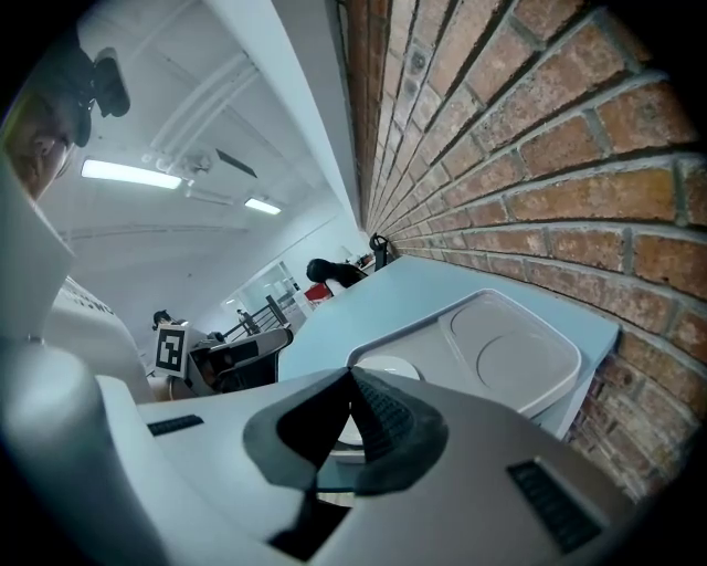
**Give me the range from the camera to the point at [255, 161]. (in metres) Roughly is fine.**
2.10 metres, roughly.

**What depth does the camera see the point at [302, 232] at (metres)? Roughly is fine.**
The point at [302, 232] sits about 4.09 metres away.

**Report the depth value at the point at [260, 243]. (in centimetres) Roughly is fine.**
406 centimetres, roughly.

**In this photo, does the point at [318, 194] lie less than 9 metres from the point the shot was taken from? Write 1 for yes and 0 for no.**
1

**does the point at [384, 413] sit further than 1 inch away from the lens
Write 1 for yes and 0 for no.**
1

